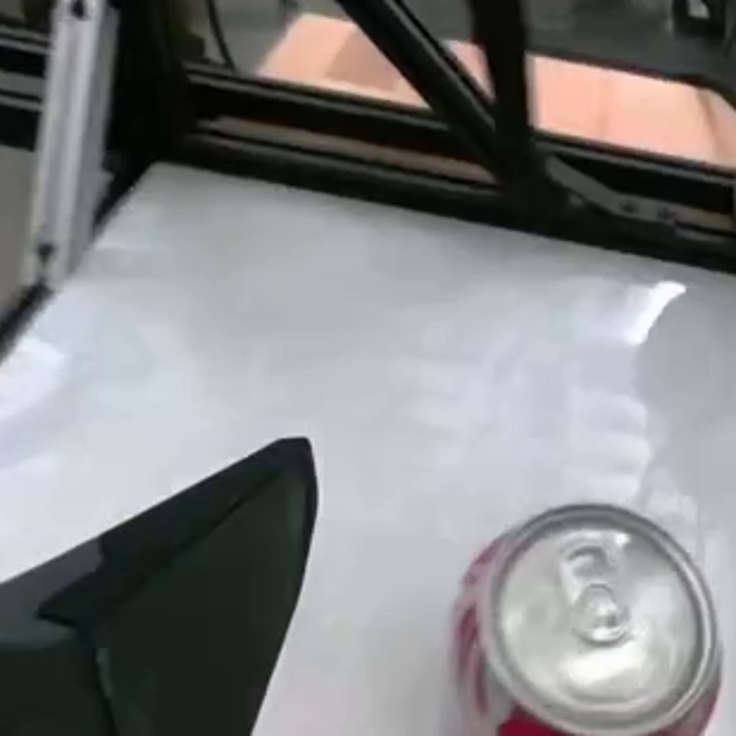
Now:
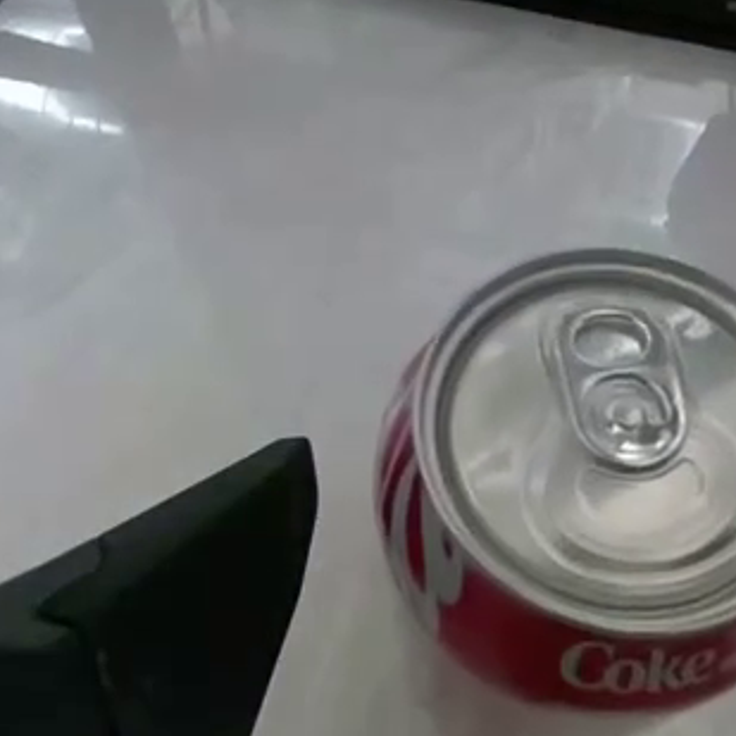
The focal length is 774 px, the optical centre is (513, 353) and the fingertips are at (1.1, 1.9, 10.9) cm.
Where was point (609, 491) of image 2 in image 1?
[590, 655]
